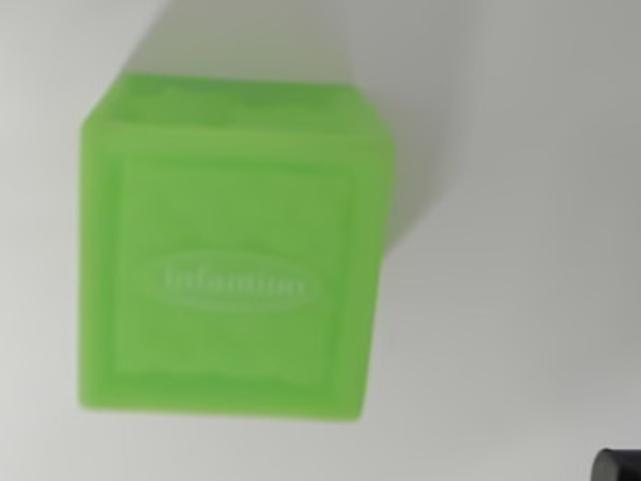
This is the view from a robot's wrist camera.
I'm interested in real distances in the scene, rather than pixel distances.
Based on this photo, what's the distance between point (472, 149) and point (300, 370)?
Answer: 71 millimetres.
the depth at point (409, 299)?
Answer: 226 millimetres.
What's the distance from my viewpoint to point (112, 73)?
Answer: 204 millimetres.
